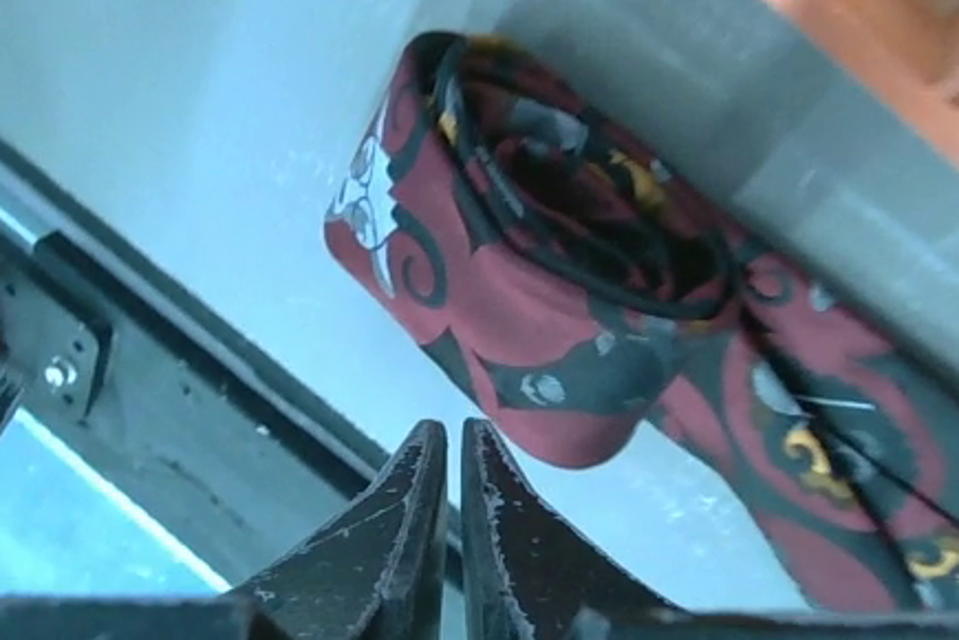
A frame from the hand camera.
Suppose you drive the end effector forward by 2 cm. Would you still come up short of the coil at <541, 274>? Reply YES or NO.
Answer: YES
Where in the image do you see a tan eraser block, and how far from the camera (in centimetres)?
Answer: I don't see a tan eraser block.
